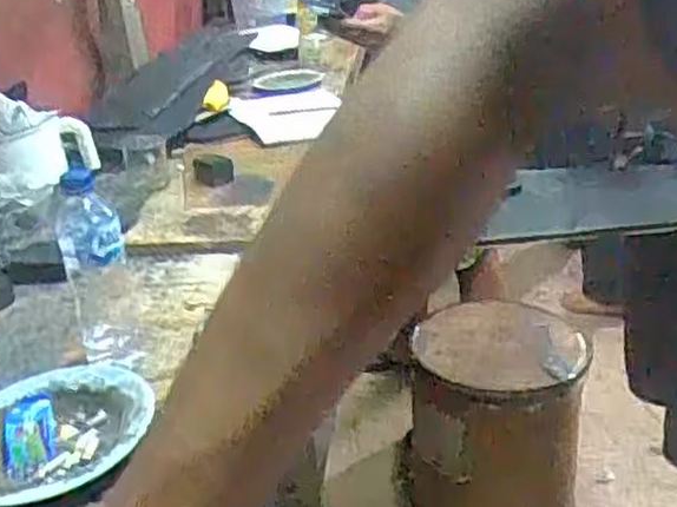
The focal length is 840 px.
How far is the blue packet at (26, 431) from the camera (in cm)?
81.5
